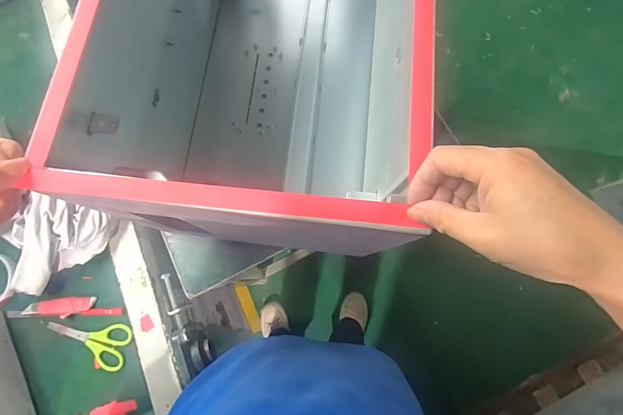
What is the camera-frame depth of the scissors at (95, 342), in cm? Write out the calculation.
Edge pixels: (47, 328), (131, 330)
True size across the line of sight: about 12.2 cm
Size in the image = sqrt((131 - 47)^2 + (330 - 328)^2) = 84 px
Focal length: about 360 px
Distance from the camera = focal length * true size / size in the image = 360 * 12.2 / 84 = 52.3 cm
